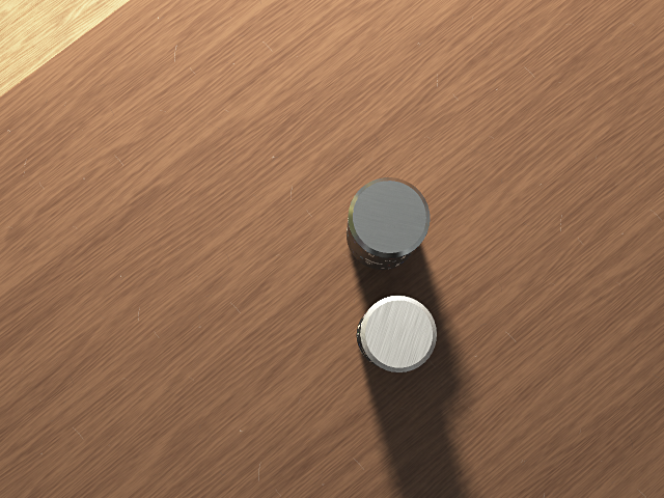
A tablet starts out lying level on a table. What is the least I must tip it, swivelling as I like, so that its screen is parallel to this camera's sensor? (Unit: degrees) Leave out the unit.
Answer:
8
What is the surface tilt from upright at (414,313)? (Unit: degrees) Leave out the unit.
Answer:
90
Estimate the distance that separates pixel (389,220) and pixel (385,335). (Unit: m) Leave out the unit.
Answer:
0.10
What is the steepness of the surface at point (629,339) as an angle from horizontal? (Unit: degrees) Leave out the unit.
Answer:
0
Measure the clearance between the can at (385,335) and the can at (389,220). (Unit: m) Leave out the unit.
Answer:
0.03
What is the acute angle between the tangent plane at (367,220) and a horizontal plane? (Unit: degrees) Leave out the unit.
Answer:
0
